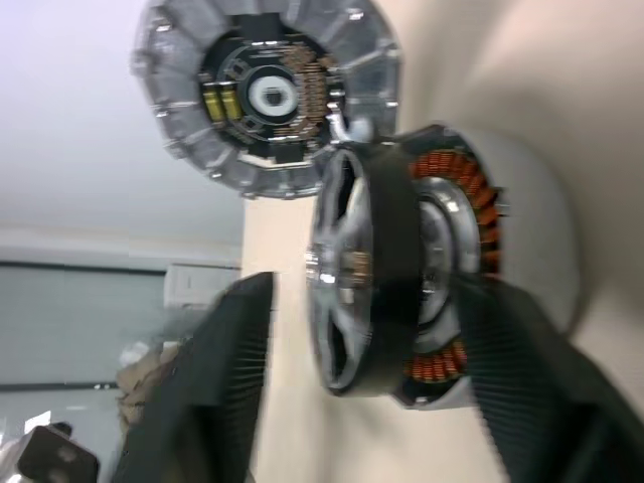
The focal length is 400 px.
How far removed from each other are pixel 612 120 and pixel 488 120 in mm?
47

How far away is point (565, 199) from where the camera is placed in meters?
0.11

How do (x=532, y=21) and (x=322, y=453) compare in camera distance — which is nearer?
(x=532, y=21)

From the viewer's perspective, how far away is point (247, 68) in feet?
0.45

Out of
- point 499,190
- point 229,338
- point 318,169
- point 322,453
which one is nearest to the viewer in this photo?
point 229,338

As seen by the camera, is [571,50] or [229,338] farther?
[571,50]

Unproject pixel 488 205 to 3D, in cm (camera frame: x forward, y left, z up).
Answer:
(10.3, -4.4, 1.0)

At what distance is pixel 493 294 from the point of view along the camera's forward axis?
0.278 feet

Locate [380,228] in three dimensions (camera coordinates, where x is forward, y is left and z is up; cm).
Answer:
(9.9, -1.5, 0.4)

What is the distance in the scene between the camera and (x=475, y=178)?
0.358ft

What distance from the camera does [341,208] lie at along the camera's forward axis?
0.437 feet

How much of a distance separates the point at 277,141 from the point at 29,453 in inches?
7.17

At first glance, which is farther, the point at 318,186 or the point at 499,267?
the point at 318,186

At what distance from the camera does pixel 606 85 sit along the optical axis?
0.330 ft

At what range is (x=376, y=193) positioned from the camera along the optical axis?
10.4 centimetres

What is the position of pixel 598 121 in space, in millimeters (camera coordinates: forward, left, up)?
(101, -72, 32)

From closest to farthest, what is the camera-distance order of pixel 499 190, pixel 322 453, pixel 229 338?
pixel 229 338
pixel 499 190
pixel 322 453

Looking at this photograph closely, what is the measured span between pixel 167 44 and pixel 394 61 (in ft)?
0.24

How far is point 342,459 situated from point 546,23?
0.772ft

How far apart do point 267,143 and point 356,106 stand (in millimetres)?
40

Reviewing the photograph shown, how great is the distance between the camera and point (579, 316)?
102 millimetres

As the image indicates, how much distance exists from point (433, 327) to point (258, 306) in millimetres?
57

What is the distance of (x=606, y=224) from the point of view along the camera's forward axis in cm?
9.8
